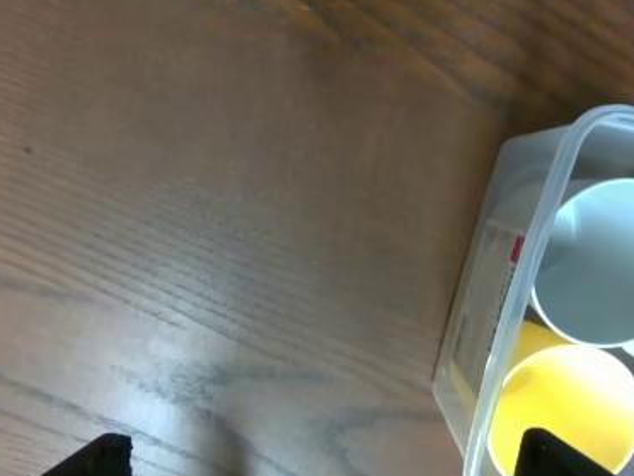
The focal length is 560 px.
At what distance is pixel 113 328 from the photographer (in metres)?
0.316

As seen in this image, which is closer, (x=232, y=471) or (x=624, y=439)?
(x=624, y=439)

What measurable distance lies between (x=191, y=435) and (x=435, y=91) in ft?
0.809

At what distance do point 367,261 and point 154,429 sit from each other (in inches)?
6.39

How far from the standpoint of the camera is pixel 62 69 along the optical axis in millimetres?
292

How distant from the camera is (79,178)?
0.301 meters

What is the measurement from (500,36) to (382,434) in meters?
0.243

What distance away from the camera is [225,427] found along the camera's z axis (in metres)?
0.331

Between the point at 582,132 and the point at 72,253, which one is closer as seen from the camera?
the point at 582,132

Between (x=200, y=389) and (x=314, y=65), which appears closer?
(x=314, y=65)

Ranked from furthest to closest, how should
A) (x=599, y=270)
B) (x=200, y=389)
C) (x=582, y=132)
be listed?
1. (x=200, y=389)
2. (x=599, y=270)
3. (x=582, y=132)

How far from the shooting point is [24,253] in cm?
30.5

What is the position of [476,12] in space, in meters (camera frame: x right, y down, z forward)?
(0.086, -0.122, 0.306)

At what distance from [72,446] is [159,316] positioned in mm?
97

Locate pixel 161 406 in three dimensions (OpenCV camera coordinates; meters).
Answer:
(-0.093, 0.101, 0.325)

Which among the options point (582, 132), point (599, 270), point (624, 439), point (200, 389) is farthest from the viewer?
point (200, 389)

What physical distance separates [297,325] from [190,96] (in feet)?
0.464

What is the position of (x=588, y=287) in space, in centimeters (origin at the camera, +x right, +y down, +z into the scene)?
(14.7, 2.7, 29.9)

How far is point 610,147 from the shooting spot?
0.921 ft

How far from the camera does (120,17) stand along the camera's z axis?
0.953 ft

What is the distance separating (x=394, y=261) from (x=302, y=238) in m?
0.056

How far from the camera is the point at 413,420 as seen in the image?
342 mm

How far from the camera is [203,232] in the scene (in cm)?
31.2
